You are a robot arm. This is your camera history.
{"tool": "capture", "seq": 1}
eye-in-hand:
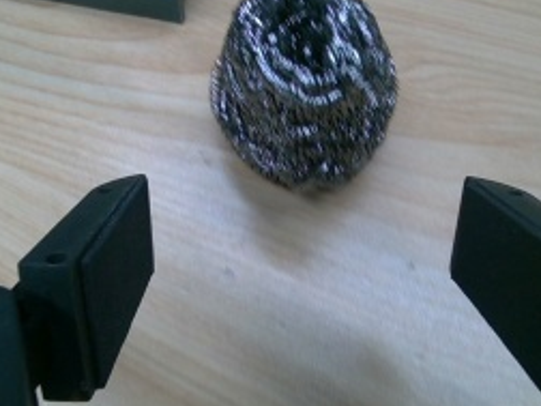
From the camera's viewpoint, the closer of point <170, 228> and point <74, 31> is point <170, 228>.
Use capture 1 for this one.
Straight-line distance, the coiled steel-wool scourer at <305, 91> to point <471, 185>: 1.9 inches.
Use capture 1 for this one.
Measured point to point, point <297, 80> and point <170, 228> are 2.5 inches apart.
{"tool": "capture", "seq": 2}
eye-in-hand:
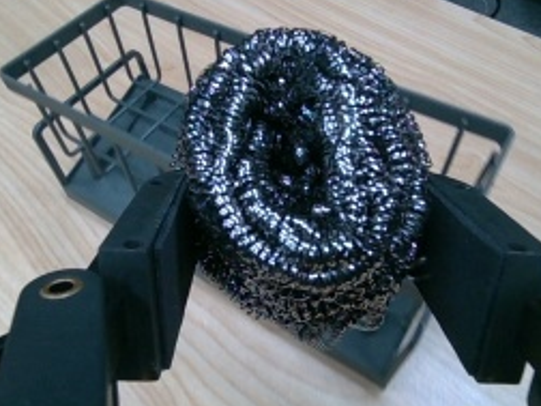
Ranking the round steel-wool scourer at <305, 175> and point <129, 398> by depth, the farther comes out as point <129, 398>.
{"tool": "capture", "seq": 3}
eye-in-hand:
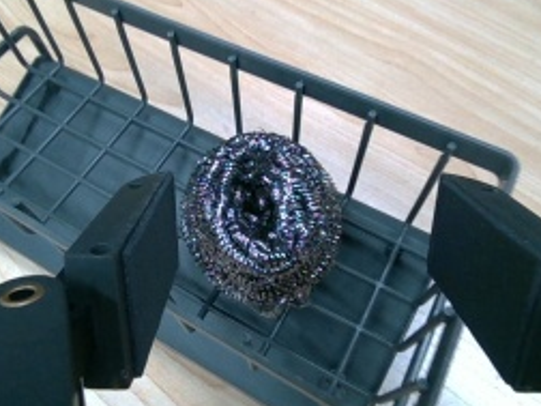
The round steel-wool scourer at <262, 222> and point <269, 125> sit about 5.8 inches from each other.
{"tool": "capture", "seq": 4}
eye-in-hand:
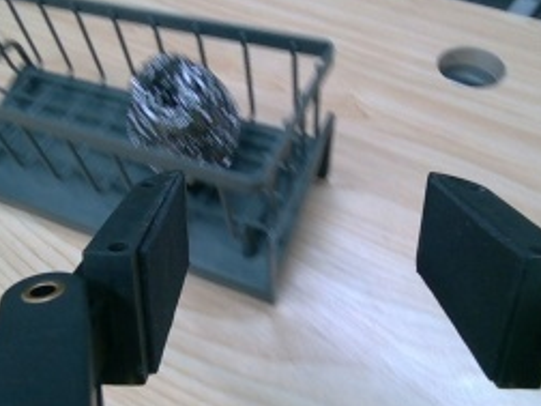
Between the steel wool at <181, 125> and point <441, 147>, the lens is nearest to the steel wool at <181, 125>.
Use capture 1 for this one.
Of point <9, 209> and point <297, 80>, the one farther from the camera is point <9, 209>.
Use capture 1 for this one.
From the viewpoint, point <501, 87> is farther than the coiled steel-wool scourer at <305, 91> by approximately 2.4 inches.
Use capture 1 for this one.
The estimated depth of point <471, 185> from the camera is 3.8 inches.
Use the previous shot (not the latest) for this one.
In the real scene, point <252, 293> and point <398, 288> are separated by 3.3 inches, point to point.
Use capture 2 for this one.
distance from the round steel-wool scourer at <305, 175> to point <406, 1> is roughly 16.3 inches
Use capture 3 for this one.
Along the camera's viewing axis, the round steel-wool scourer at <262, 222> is 5.5 inches out.
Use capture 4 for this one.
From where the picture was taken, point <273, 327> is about 9.7 inches away.
